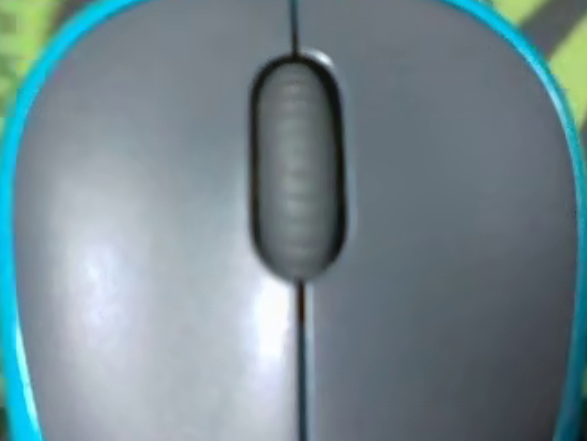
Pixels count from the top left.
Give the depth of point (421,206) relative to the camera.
Estimated at 11.5cm.

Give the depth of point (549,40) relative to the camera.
Estimated at 14.1cm.

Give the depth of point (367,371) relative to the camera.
Estimated at 11.2cm.

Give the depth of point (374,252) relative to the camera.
Estimated at 11.3cm.

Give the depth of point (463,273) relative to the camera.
Estimated at 11.4cm.

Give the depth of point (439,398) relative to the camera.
Estimated at 11.2cm.

